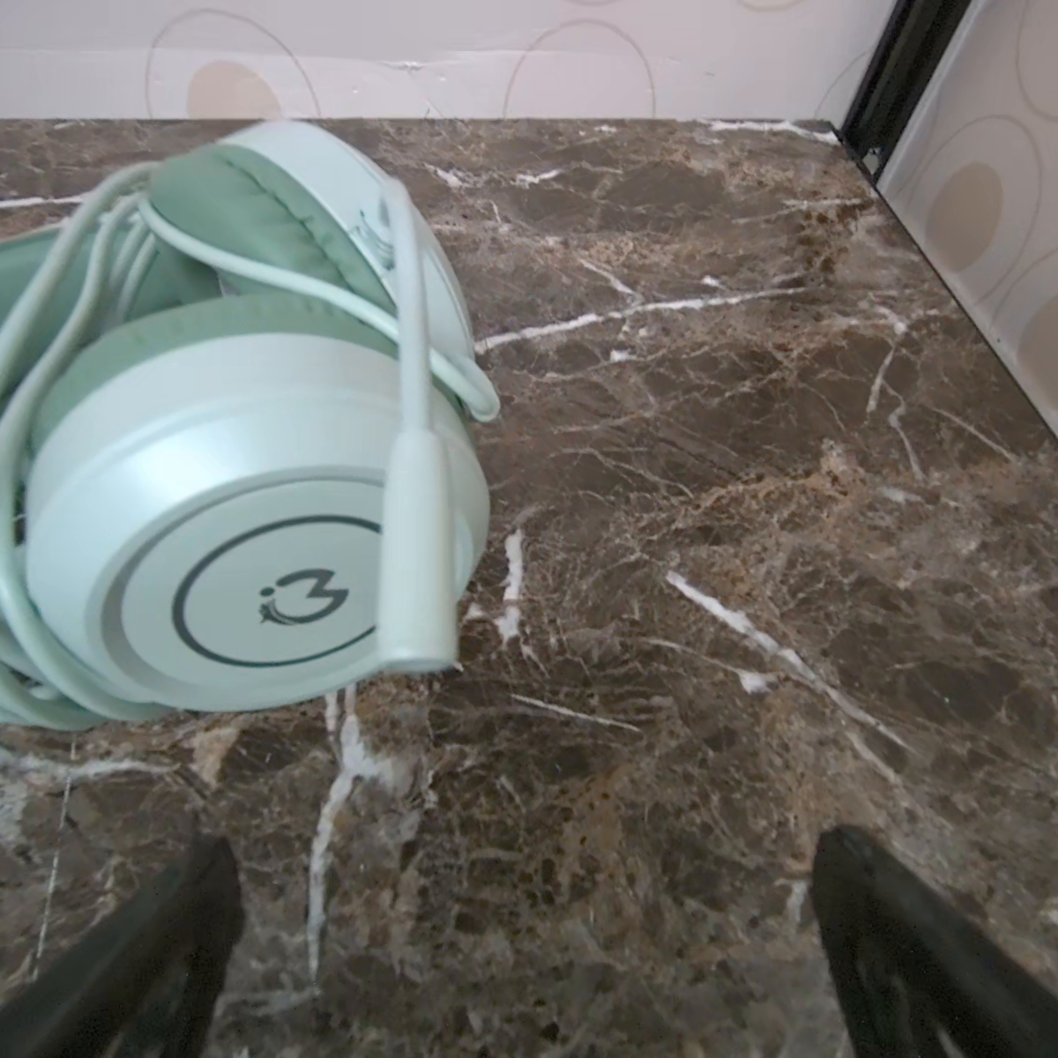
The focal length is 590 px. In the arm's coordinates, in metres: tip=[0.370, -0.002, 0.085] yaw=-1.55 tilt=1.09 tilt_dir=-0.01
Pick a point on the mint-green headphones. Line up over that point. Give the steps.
Mint-green headphones: pixel (122, 420)
Where the gripper would land: (512, 905)
Error right in the image ≈ -0.074 m
Error up in the image ≈ 0.064 m
Image right, in the arm's axes = (cos(yaw), sin(yaw)) = (cos(-1.55), sin(-1.55)) = (0.021, -1.000)
Image up, in the arm's axes = (-sin(yaw), cos(yaw)) = (1.000, 0.021)
Move = error right × image right + error up × image up = -0.074 × (0.021, -1.000) + 0.064 × (1.000, 0.021) = (0.062, 0.075) m
New position = tip + move = (0.370, -0.002) + (0.062, 0.075) = (0.432, 0.073) m
Distance to move = √(0.062² + 0.075²) = 0.097 m
Lined up to begin with (within 0.02 m)? 0.097 ≥ 0.02, so no
